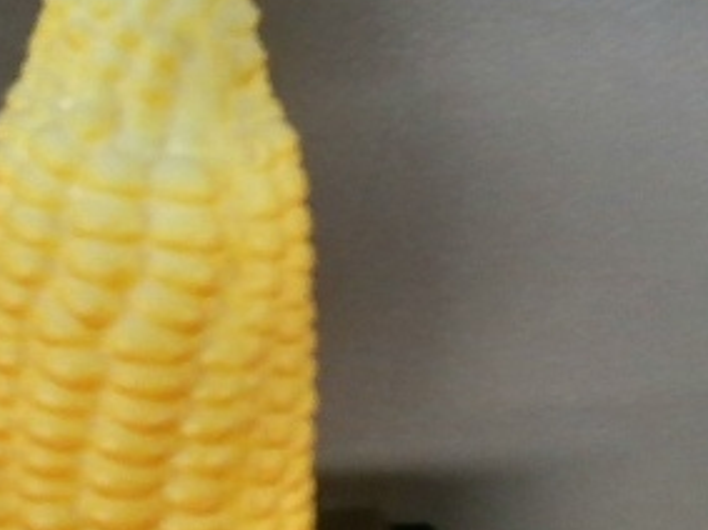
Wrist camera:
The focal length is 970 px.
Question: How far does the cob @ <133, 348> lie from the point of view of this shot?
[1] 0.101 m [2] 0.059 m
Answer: [1]

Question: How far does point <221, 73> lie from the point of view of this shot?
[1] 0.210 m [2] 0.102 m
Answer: [2]

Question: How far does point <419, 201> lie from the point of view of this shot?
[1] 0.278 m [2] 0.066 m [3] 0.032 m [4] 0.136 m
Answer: [4]

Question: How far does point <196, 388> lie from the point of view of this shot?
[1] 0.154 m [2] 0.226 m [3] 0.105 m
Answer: [3]

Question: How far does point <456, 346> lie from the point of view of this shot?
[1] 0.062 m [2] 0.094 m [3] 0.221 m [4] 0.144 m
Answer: [4]

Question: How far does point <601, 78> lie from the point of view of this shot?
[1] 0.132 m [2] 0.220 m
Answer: [1]

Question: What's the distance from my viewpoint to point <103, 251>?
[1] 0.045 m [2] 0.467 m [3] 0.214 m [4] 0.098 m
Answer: [4]

